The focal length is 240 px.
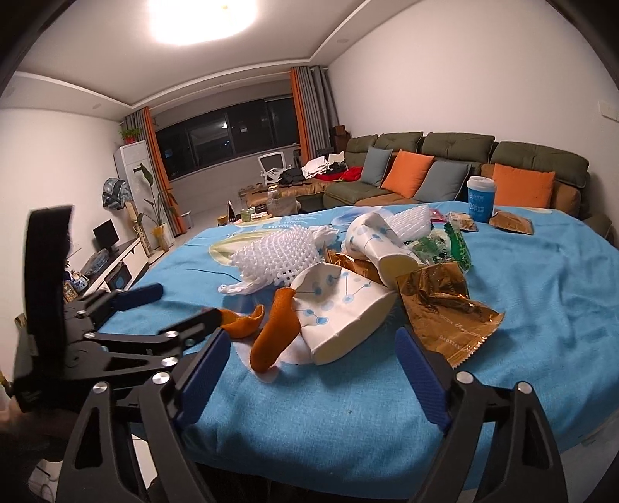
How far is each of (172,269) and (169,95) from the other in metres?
3.92

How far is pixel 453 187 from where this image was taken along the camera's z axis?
128.9 centimetres

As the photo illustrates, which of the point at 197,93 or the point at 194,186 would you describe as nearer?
the point at 197,93

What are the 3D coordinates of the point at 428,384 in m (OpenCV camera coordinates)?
(0.043, 0.043, 0.073)

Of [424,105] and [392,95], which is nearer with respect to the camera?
[424,105]

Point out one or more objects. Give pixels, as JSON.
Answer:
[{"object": "blue tablecloth", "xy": [522, 310]}]

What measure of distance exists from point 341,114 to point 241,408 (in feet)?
13.90

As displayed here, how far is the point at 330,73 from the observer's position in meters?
3.11

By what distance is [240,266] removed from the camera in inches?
9.56

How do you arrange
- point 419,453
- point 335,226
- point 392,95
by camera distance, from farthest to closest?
point 392,95 → point 335,226 → point 419,453

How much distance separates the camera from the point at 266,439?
0.391 ft

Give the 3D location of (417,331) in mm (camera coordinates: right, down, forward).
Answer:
(77, 46, 157)

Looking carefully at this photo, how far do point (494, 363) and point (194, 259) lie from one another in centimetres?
45.6

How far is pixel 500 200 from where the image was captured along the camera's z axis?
0.96 metres

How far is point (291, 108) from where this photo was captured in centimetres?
418.4

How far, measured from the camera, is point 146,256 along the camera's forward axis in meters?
2.60

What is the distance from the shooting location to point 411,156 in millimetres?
1714

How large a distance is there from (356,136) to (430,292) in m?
3.70
